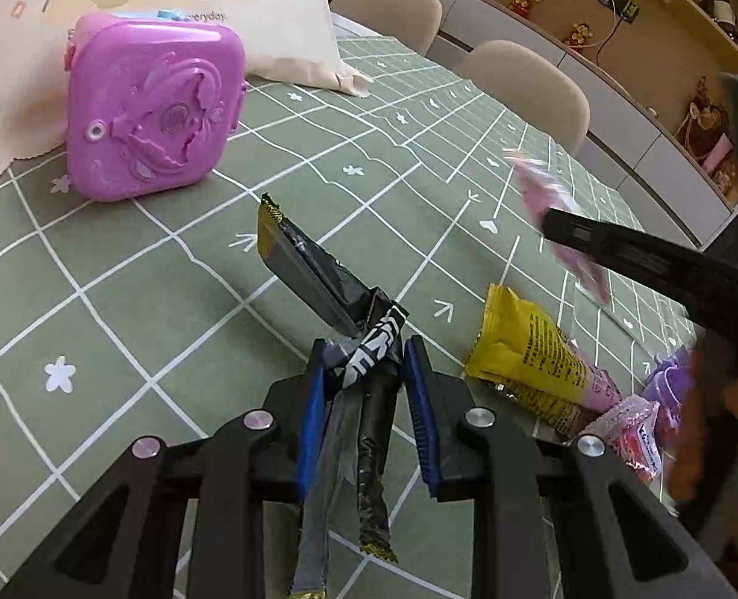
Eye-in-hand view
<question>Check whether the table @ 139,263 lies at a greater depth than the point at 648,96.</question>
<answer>No.</answer>
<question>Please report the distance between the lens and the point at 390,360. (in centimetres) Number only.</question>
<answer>11.4</answer>
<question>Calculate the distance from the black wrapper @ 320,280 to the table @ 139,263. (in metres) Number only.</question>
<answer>0.080</answer>
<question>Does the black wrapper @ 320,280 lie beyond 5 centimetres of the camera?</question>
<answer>Yes.</answer>
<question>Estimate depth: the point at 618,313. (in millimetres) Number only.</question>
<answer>283</answer>
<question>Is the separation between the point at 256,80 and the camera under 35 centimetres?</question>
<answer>Yes.</answer>
